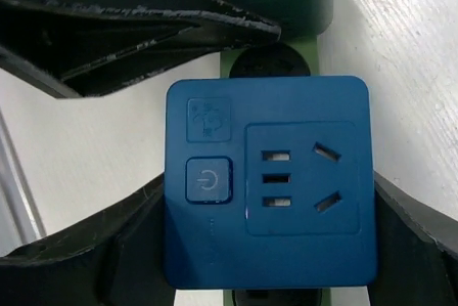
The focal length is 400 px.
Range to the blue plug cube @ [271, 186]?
I'd say 11.1 cm.
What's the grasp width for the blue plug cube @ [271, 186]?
The blue plug cube @ [271, 186]: about 5.8 cm.
